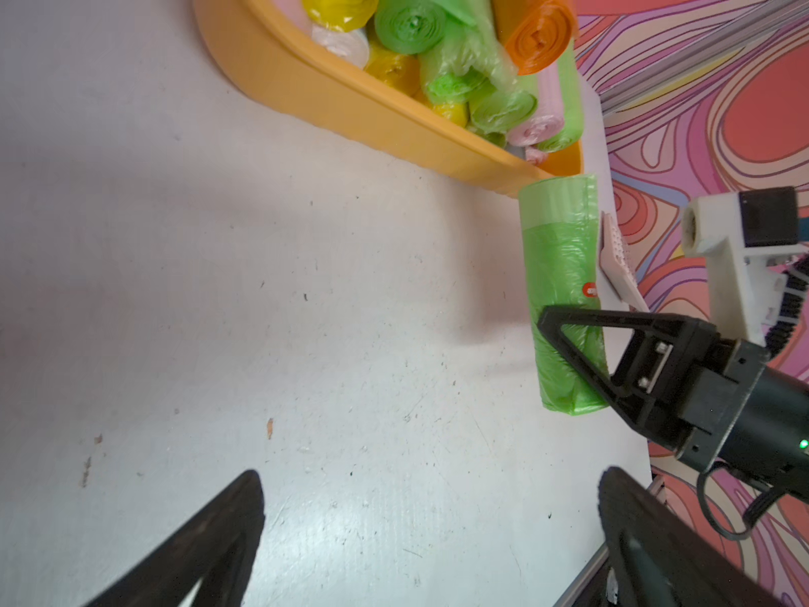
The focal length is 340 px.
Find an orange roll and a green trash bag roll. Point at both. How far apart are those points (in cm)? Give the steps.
Orange roll: pixel (535, 24), depth ~ 19.6 cm
Green trash bag roll: pixel (410, 22), depth ~ 19.1 cm
Offset in the image plane ~ 7.2 cm
Depth offset = 19.6 - 19.1 = 0.5 cm
Straight-line distance = sqrt(offset in the image plane**2 + depth offset**2) = sqrt(7.2**2 + 0.5**2) = 7.2 cm
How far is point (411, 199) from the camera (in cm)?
27.5
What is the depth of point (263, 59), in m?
0.153
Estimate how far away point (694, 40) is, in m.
0.615
